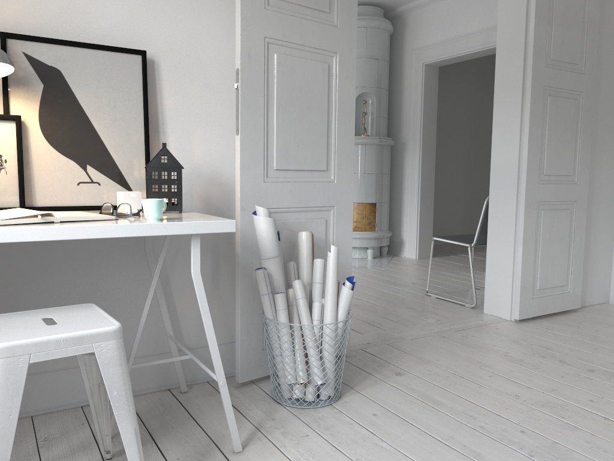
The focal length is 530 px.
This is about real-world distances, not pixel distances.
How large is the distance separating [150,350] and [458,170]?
233 inches

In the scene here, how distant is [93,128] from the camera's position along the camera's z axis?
198cm

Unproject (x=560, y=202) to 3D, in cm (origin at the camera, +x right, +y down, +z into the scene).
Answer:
(166, -17, 349)

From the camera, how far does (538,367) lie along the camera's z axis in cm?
261

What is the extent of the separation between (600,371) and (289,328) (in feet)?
5.11

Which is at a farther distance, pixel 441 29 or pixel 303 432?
pixel 441 29

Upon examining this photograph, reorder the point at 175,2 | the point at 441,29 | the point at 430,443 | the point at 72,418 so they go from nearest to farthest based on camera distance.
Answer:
the point at 430,443, the point at 72,418, the point at 175,2, the point at 441,29

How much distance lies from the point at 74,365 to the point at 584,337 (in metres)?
2.74

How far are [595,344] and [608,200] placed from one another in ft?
4.55

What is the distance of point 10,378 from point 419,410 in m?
1.48

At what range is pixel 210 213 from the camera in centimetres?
232

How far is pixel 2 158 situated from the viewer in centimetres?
180

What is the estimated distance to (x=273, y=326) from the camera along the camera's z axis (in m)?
2.14

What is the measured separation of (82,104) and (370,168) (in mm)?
4106

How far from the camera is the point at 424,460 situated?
5.68ft

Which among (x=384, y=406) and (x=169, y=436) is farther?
(x=384, y=406)

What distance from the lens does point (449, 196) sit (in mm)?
7266

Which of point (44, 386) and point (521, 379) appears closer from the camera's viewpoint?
point (44, 386)

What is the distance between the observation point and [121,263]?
214 cm

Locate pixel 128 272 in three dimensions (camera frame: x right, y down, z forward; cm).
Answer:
(-72, 18, 216)

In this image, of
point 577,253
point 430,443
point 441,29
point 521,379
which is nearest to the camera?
point 430,443

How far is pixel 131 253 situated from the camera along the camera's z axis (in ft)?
7.07

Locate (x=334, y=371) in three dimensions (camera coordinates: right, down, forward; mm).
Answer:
(112, 586, 2188)
